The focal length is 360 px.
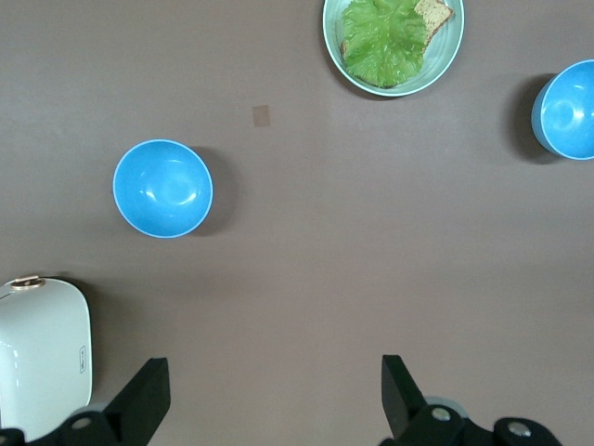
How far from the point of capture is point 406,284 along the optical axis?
1.905 feet

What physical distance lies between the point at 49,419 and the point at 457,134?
27.43 inches

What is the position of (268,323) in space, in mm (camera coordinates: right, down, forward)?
(-51, 157, 582)

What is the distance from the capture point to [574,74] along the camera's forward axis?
49.8 centimetres

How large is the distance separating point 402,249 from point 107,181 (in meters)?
0.47

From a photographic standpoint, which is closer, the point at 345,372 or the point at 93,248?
the point at 93,248

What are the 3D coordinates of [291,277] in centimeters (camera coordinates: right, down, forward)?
(-1.3, 8.0, 57.1)

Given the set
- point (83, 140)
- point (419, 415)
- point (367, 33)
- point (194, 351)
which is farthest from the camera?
point (194, 351)

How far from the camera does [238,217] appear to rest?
553 mm

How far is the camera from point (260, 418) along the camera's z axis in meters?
0.61

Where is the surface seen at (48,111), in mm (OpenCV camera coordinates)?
(-364, -166, 516)

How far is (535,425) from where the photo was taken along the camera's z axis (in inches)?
3.74

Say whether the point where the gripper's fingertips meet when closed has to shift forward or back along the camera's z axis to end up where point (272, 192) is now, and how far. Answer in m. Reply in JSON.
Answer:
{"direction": "forward", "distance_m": 0.384}

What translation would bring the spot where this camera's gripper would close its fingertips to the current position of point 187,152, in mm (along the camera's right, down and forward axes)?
(-145, -164, 330)

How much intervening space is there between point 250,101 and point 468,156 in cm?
34.1

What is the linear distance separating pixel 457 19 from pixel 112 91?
503mm

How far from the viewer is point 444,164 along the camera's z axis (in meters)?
0.55

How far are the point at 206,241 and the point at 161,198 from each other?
0.09 meters

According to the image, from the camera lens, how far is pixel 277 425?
0.61 m

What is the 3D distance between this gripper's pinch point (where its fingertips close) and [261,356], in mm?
456

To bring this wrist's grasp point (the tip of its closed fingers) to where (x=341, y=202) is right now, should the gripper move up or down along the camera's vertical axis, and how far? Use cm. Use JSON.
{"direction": "up", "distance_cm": 10.1}

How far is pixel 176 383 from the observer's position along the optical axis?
0.59 meters

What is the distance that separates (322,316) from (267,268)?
0.12m

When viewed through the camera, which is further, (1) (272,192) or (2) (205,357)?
(2) (205,357)

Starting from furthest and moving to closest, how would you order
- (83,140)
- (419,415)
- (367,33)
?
(83,140)
(367,33)
(419,415)

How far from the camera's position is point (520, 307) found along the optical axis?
59.5cm

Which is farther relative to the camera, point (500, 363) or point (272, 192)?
point (500, 363)
